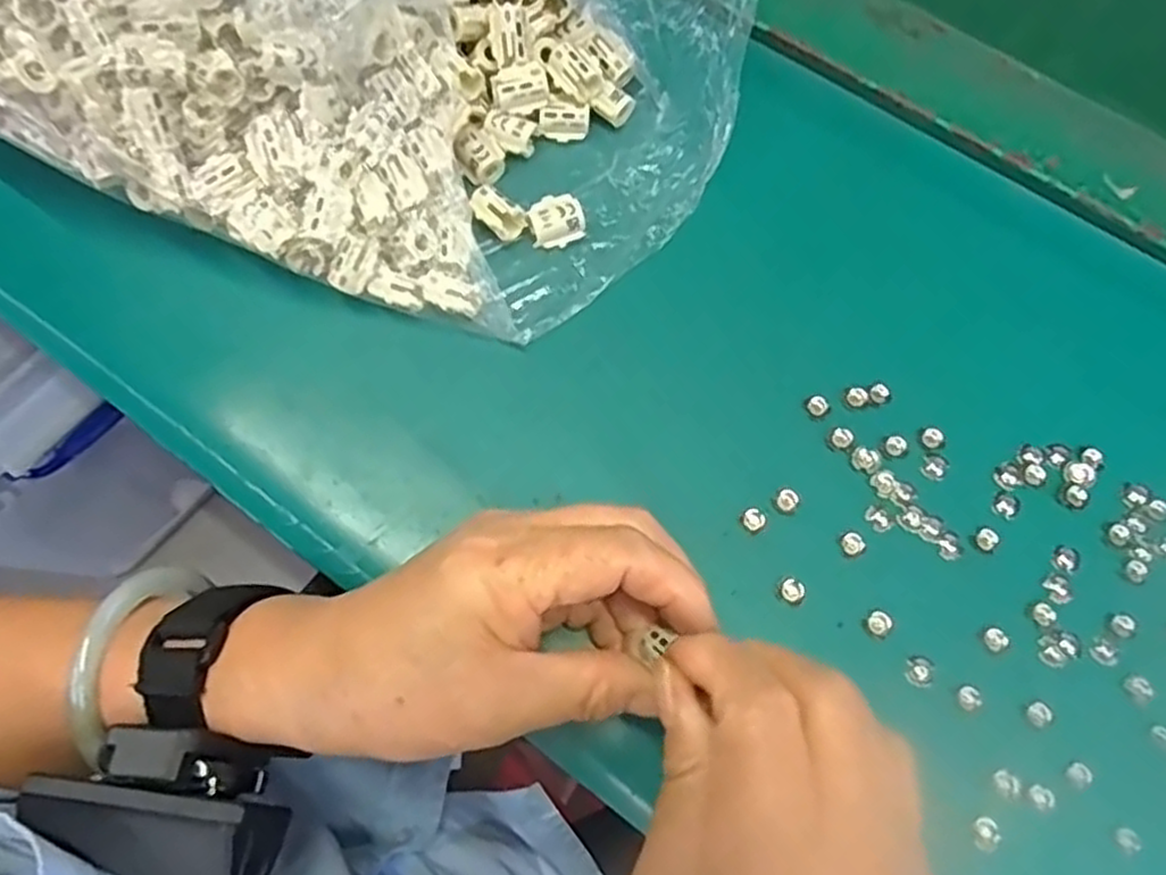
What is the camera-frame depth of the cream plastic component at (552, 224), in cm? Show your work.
Opposite edges: (528, 221), (586, 221)
Real size across the line of sight ≈ 2.4 cm
Size in the image = 586 − 528 = 58 px
Focal length ≈ 780 px
Distance = focal length × real size / size in the image = 780 × 2.4 / 58 = 32.3 cm
